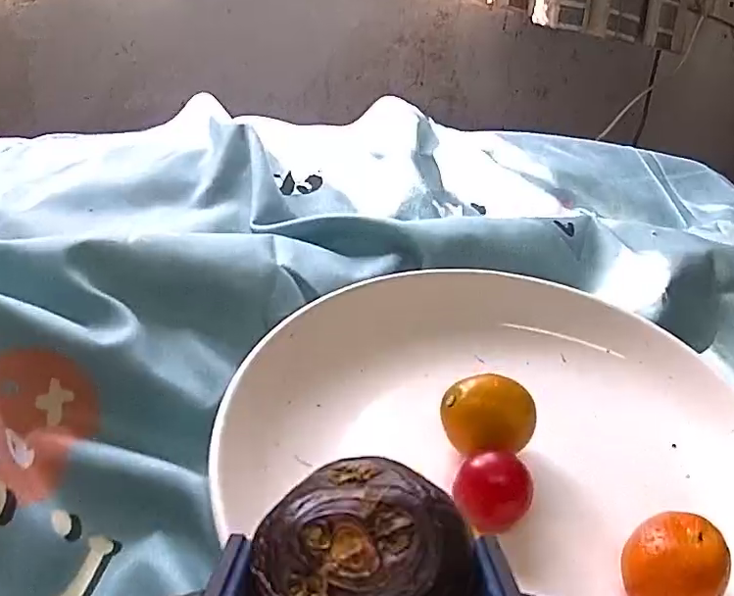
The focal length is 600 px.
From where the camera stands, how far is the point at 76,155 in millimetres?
471

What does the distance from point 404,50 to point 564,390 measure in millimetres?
819

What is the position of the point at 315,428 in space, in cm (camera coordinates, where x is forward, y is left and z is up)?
(24.6, 2.2, -5.4)

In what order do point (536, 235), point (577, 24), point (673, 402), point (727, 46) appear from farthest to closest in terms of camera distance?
point (727, 46) → point (577, 24) → point (536, 235) → point (673, 402)

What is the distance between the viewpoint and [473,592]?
0.332 ft

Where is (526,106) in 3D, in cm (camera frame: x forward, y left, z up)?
(105.5, -29.2, 36.2)

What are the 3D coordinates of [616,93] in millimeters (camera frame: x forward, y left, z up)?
(1059, -480, 413)

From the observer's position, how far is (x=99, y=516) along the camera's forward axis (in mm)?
206

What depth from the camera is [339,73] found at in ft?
3.171

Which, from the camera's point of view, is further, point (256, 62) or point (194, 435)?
point (256, 62)

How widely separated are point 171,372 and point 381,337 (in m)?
0.102

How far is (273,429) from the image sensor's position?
233 mm

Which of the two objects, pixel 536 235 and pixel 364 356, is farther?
pixel 536 235

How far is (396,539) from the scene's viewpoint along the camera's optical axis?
0.333 feet

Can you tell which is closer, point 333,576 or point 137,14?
point 333,576

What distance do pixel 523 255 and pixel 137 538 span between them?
10.31 inches

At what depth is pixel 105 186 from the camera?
0.424 meters

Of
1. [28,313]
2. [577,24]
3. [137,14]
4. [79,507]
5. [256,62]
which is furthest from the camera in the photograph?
[256,62]

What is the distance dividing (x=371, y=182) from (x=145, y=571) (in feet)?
1.086

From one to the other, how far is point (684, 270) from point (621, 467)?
165 millimetres

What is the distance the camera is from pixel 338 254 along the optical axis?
0.337m

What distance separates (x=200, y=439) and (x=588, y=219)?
29.4cm

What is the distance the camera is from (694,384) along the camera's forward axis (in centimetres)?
27.9
